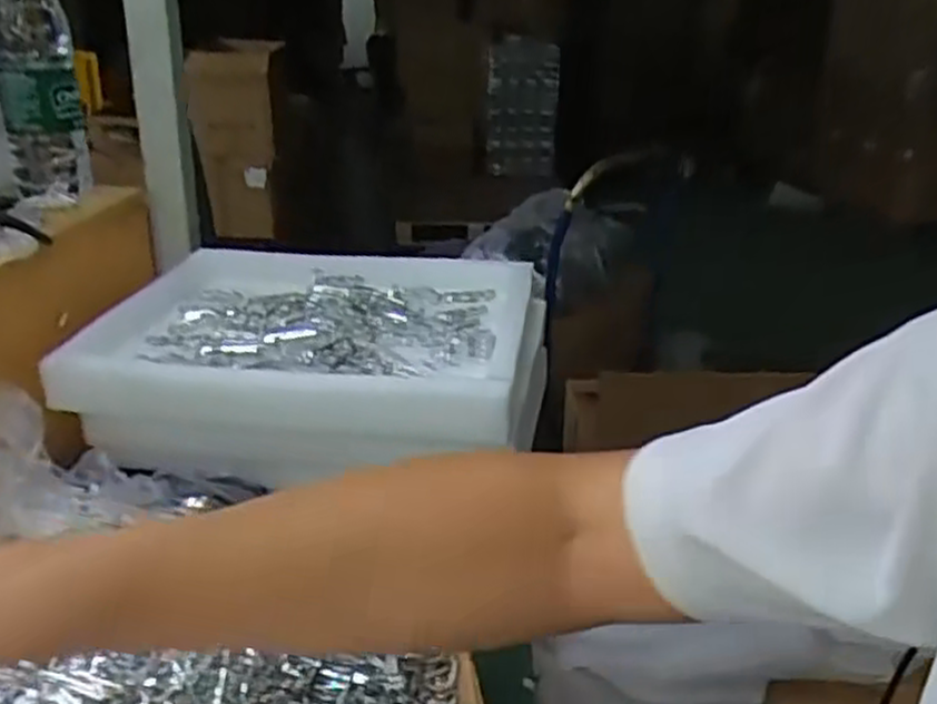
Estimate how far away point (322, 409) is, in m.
0.726
